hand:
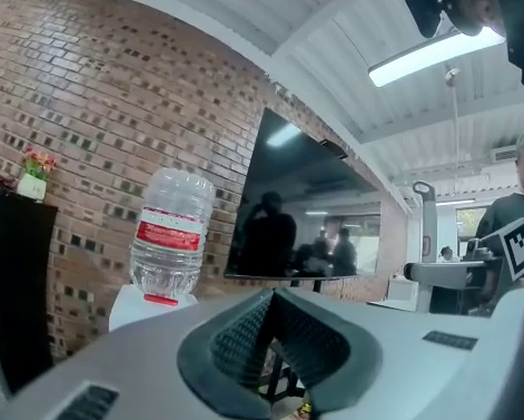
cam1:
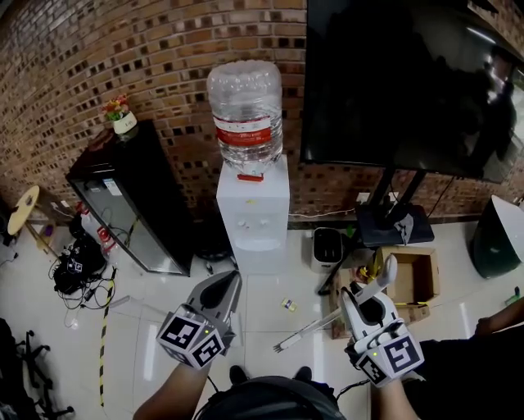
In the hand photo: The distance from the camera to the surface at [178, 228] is 0.51 meters.
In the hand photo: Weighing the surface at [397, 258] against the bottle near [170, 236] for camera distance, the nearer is the bottle near [170, 236].
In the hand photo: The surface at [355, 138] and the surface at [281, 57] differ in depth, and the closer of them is the surface at [281, 57].
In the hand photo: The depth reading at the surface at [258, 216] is 0.65 meters.
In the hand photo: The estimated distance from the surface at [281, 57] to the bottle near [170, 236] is 1.83 meters.
